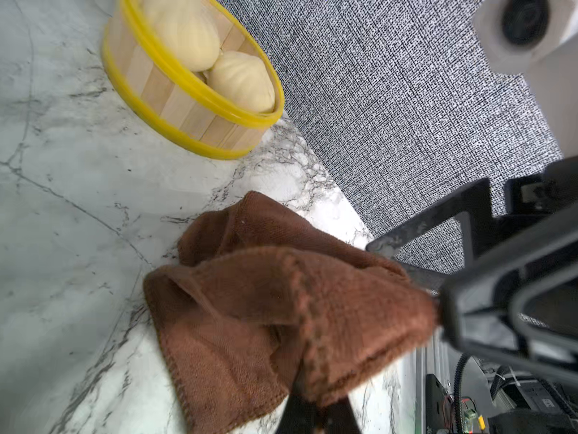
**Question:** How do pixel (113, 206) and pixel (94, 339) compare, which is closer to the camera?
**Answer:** pixel (94, 339)

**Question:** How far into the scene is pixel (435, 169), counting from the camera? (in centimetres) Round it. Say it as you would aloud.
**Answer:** forty-two centimetres

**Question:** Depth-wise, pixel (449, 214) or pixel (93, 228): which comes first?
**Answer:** pixel (449, 214)

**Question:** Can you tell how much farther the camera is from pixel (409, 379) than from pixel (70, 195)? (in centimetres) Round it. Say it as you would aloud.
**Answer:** seventeen centimetres

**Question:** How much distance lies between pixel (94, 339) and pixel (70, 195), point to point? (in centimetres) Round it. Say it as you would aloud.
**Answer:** eight centimetres

